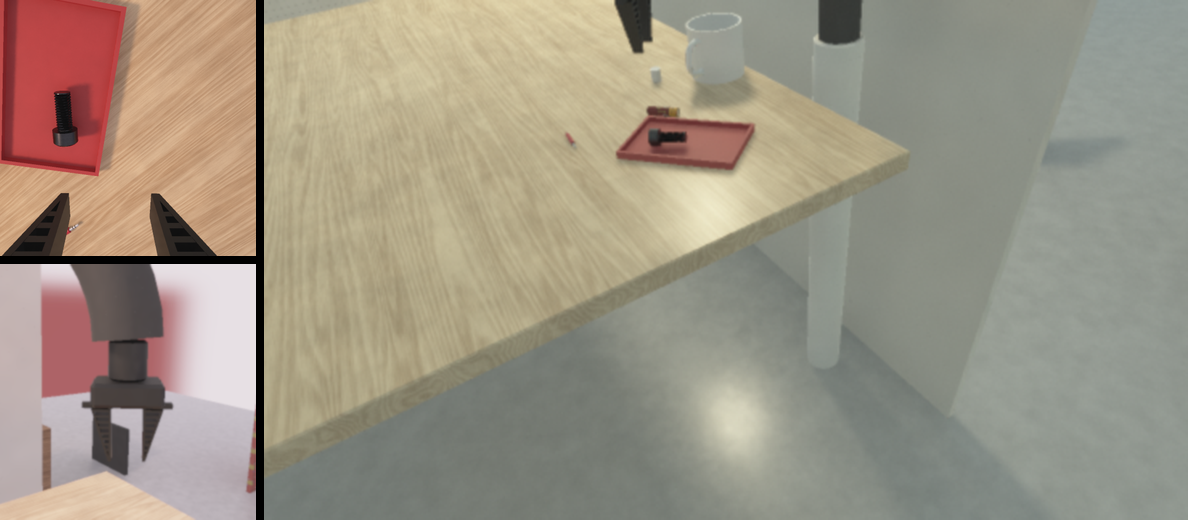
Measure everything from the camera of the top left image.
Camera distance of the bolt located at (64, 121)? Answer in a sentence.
I'd estimate 22.2 cm.
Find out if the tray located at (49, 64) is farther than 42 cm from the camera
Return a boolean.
False
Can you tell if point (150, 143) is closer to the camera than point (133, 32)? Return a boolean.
False
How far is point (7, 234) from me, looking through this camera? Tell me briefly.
Roughly 28.5 cm from the viewpoint.
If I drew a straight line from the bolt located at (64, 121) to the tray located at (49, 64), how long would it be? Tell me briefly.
~5.6 cm
